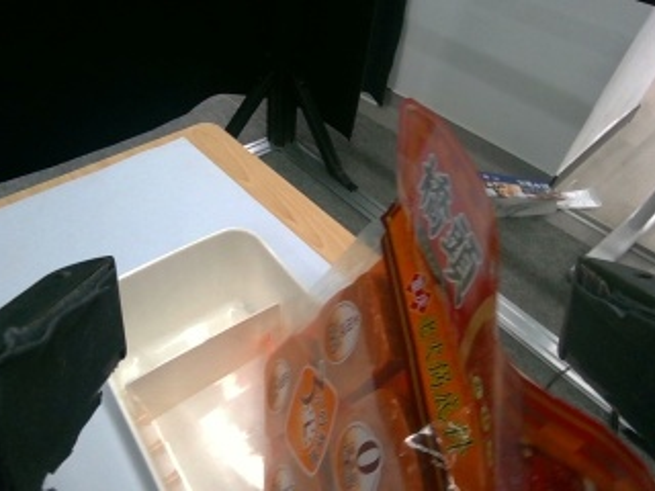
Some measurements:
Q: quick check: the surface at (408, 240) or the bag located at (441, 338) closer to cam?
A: The bag located at (441, 338).
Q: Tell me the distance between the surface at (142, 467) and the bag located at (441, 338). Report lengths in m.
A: 0.245m.
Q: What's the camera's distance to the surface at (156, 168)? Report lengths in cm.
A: 52.6cm.
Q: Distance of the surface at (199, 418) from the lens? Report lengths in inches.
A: 13.1in.
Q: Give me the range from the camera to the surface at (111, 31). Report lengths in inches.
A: 41.5in.
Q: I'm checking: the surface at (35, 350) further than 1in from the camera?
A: Yes.
